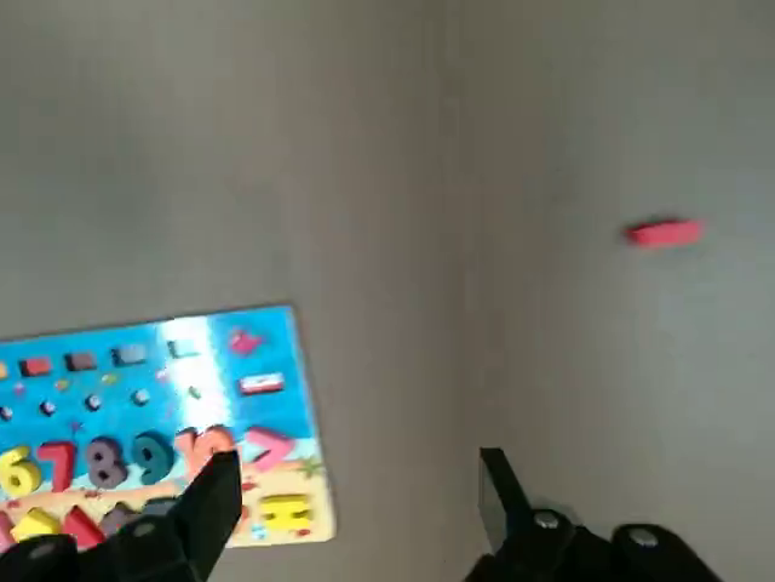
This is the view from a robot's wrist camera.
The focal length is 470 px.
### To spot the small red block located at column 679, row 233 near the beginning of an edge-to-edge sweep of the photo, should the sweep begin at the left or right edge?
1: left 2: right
2

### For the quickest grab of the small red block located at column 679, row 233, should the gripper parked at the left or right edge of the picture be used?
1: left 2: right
2

